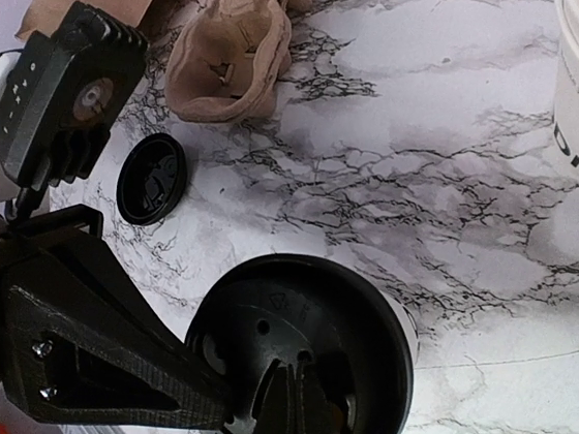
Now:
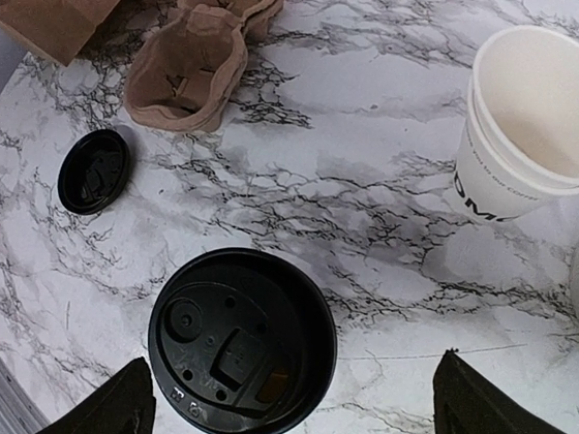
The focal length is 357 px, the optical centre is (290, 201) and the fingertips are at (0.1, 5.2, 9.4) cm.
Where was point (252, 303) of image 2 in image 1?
[289, 325]
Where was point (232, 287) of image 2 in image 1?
[261, 308]
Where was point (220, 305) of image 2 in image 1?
[252, 331]
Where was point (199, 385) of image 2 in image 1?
[241, 430]
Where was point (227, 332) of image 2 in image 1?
[265, 364]
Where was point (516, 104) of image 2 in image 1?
out of view
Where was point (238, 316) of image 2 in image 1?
[275, 344]
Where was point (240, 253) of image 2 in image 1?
[278, 261]
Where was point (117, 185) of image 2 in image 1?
[174, 190]
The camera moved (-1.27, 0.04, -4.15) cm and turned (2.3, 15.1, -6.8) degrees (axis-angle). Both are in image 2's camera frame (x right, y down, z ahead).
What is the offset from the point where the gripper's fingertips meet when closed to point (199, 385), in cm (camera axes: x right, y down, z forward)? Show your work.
In image 1: (241, 430)
Lens distortion: large, but it mostly cancels out here
Without the rotation = (241, 430) rotated by (-2.3, -15.1, 6.8) degrees = (104, 458)
Shift in x = 104 - 199 = -95 px
Pixels from centre = 104 - 290 = -186 px
Depth = (focal length * move right - pixels from centre * move ahead) / shift = (357 * (-1.27) - (-186) * (-4.15)) / (-95) = (-453.39 - 771.9) / (-95) = -1225.29 / (-95) = 12.9 cm
Right of the camera: about -3.7 cm
Down from the camera: about 7.6 cm
Offset = (right, down, depth) - fingertips = (-3.7, 7.6, 12.9) - (0.1, 5.2, 9.4) = (-3.8, 2.4, 3.5) cm
Would closing now pinch that exact spot? no
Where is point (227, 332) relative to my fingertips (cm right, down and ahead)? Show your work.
In image 1: (265, 364)
Lens distortion: large, but it mostly cancels out here
Without the rotation = (265, 364) rotated by (-2.3, -15.1, 6.8) degrees = (143, 383)
Shift in x = 143 - 227 = -84 px
Pixels from centre = 143 - 290 = -147 px
Depth = (focal length * move right - pixels from centre * move ahead) / shift = (357 * (-1.27) - (-147) * (-4.15)) / (-84) = (-453.39 - 610.05) / (-84) = -1063.44 / (-84) = 12.7 cm
Right of the camera: about -2.4 cm
Down from the camera: about 4.9 cm
Offset = (right, down, depth) - fingertips = (-2.4, 4.9, 12.7) - (0.1, 5.2, 9.4) = (-2.5, -0.3, 3.3) cm
Would closing now pinch that exact spot? no
